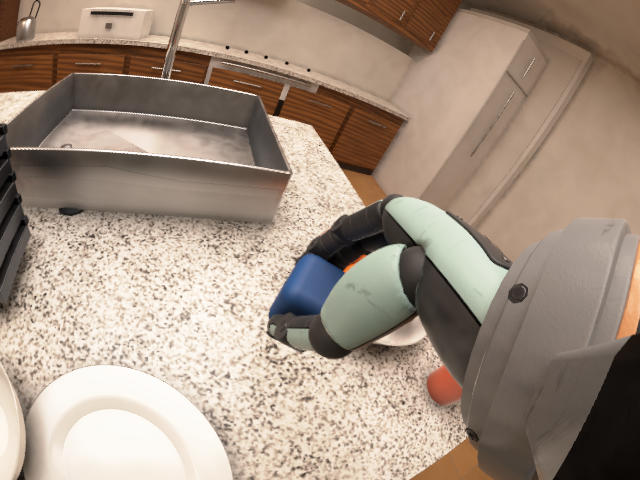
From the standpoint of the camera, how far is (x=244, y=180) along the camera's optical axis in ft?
1.537

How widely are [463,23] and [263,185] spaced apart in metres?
3.305

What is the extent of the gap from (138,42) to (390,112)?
8.542ft

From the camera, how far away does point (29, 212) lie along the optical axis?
0.309 meters

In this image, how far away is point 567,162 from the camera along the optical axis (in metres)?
1.895

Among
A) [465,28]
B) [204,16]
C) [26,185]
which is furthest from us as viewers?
[465,28]

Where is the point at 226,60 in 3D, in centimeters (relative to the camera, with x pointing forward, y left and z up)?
(193.6, 80.2, 154.0)

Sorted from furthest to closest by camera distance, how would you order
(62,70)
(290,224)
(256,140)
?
(62,70) > (256,140) > (290,224)

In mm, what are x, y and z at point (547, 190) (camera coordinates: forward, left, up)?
(2118, -2313, 503)

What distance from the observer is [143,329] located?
1.019 ft

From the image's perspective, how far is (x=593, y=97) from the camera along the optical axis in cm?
151.1

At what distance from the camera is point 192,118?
745 millimetres

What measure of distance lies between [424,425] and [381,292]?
1.462ft

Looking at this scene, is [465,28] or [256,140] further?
[465,28]

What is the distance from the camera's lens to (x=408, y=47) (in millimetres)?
3091

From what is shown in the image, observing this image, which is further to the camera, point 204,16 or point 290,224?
point 204,16

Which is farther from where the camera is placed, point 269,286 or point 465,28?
point 465,28

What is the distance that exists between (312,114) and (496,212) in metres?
2.267

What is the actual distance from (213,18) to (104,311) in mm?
2824

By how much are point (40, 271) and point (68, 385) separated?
19.7cm

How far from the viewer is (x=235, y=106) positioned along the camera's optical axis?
2.521 feet

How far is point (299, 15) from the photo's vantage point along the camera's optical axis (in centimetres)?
213.8

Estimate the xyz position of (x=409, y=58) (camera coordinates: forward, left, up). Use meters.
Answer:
(2.802, -1.111, 2.253)
